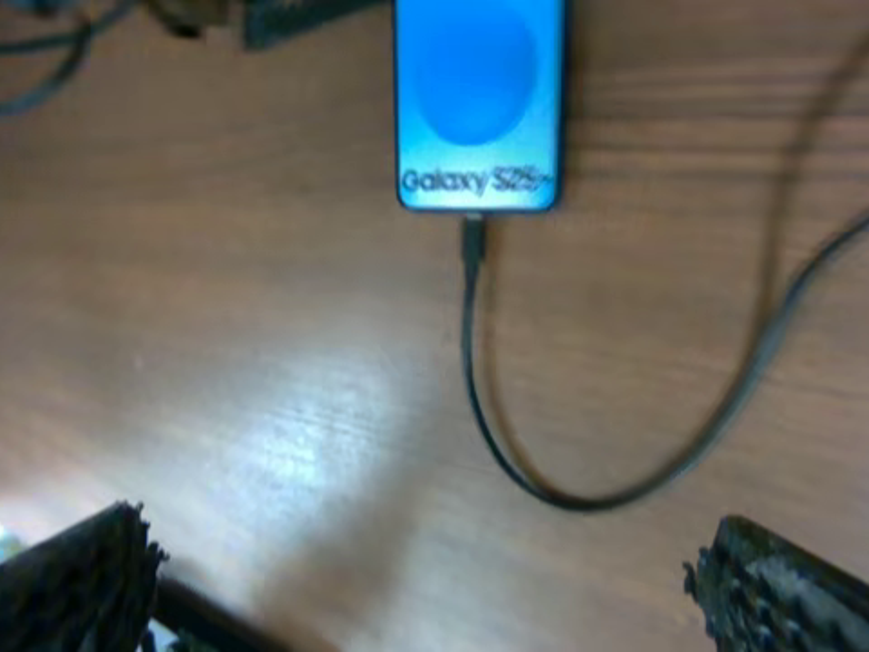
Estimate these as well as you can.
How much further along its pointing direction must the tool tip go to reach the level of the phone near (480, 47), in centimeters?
16.7 centimeters.
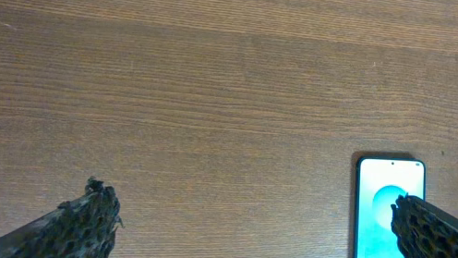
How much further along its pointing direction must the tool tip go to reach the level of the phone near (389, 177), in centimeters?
18.3 centimeters.
